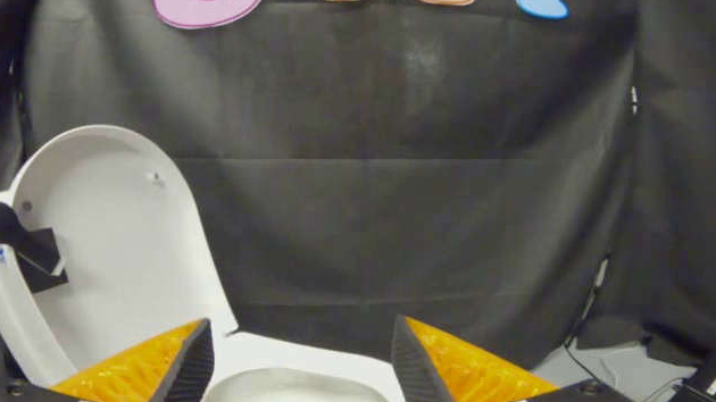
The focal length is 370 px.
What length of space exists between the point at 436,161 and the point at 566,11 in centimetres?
53.7

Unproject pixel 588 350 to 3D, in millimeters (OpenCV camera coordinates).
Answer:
(708, 519, 877)

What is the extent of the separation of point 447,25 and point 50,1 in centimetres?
92.4

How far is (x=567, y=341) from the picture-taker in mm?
921

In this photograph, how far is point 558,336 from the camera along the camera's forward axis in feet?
2.848

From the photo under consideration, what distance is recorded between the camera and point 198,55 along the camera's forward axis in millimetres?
641

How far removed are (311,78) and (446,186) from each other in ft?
1.204

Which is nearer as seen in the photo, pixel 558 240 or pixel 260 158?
pixel 260 158

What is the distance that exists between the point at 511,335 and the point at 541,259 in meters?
0.228

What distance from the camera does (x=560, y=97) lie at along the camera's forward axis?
2.424ft

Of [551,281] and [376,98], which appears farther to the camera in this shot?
[551,281]

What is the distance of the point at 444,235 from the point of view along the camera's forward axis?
775 mm

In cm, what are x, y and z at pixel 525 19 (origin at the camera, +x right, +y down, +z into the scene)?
(38.2, -44.3, 66.5)

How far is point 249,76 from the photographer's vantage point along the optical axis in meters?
0.664

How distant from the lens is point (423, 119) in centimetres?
71.9

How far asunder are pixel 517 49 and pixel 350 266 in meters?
0.640

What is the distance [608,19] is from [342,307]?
1049 mm

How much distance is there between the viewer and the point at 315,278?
0.761 meters

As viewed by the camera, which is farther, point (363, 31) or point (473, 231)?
point (473, 231)

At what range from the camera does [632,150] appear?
809 mm

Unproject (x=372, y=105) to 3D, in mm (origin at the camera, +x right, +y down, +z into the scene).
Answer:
(30, -212, 700)
